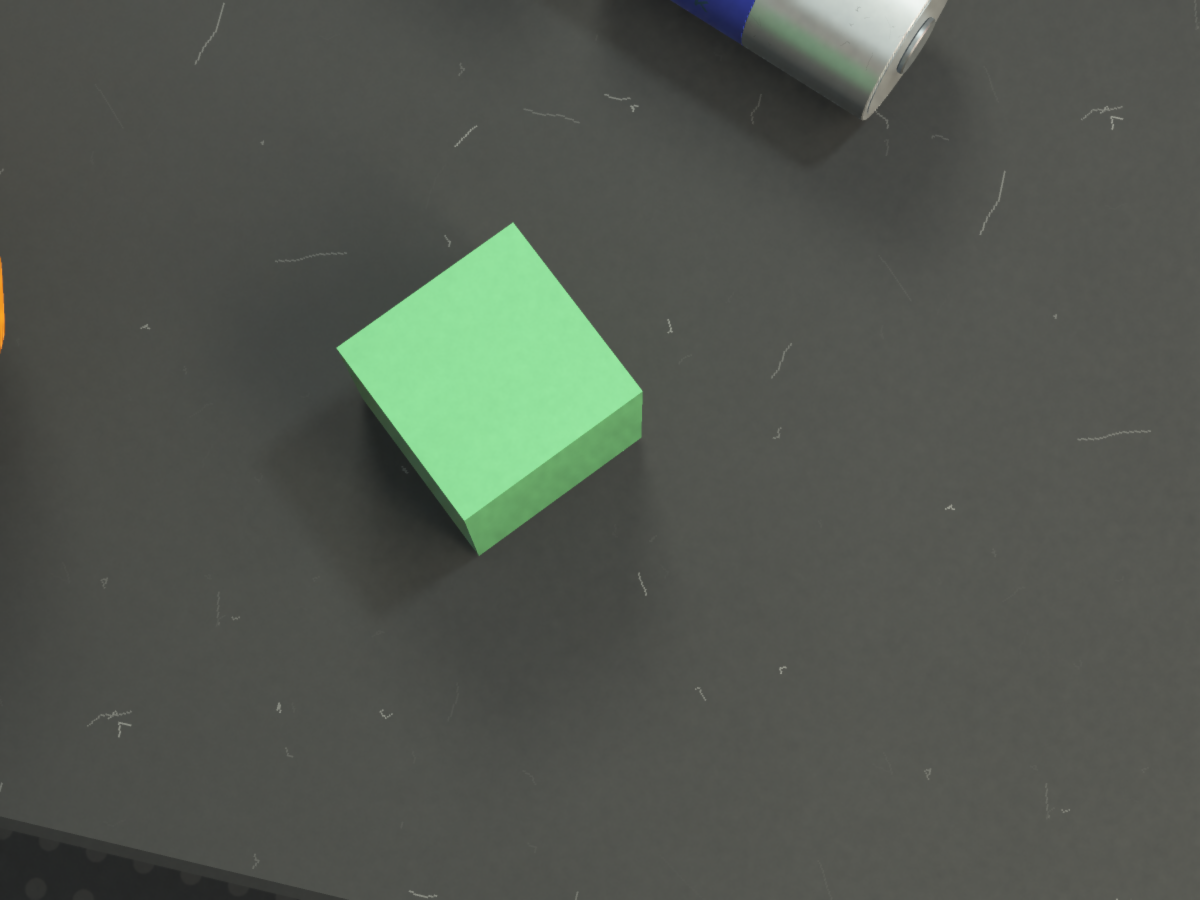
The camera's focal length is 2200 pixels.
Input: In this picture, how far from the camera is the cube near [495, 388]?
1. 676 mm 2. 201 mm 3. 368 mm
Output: 3.
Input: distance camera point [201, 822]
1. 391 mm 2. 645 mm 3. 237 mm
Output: 1.
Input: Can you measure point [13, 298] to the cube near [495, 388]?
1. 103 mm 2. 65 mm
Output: 1.
